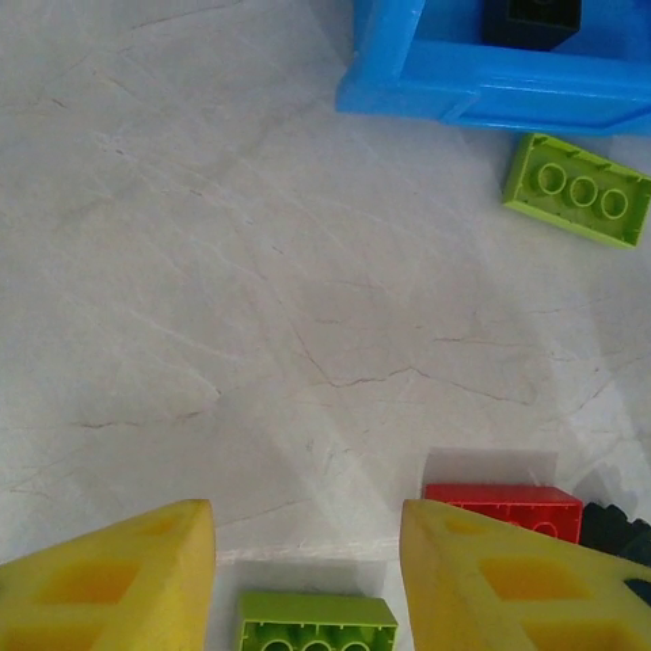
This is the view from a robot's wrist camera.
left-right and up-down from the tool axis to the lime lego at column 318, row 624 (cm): 1 right, 12 down
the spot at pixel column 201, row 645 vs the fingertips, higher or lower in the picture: lower
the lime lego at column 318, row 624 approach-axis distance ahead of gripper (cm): 7
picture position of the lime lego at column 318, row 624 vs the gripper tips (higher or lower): lower
